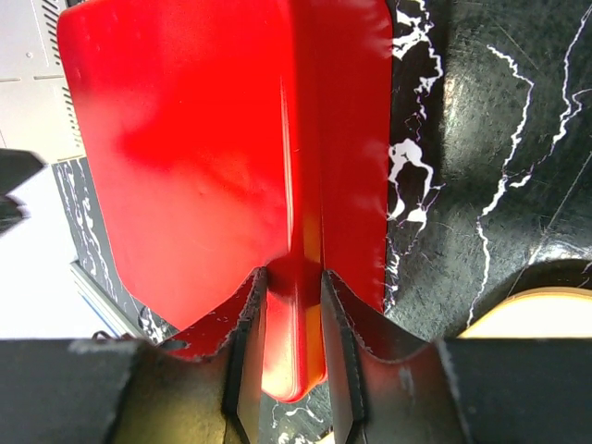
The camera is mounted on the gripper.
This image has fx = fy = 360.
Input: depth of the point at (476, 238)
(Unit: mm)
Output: around 156 millimeters
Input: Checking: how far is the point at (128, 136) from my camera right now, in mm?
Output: around 186 millimeters
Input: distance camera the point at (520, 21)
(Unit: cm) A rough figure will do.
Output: around 12 centimeters
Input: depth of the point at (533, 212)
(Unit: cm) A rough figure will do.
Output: around 14 centimeters
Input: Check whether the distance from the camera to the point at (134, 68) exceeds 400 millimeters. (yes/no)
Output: no
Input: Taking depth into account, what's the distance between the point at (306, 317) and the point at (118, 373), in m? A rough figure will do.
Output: around 0.11 meters
